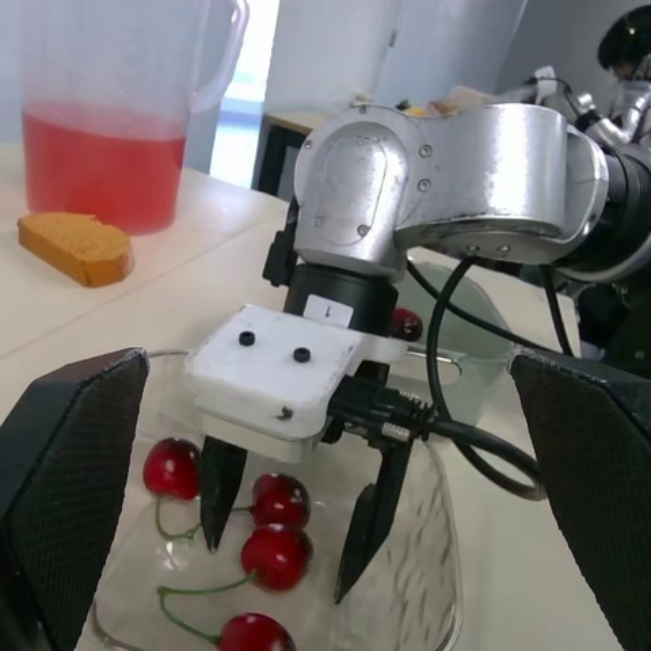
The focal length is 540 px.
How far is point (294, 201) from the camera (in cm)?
23.1
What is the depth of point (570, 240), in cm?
21.2
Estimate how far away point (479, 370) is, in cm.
32.5
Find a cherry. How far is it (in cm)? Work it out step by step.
Location: (275, 552)
Opposite edges: (247, 541), (306, 570)
Apparent span = √((306 - 247)² + (570 - 541)²) = 66 px
Actual span ≈ 3.0 cm
Depth = focal length · actual span / apparent span = 540 · 3.0 / 66 = 24.5 cm
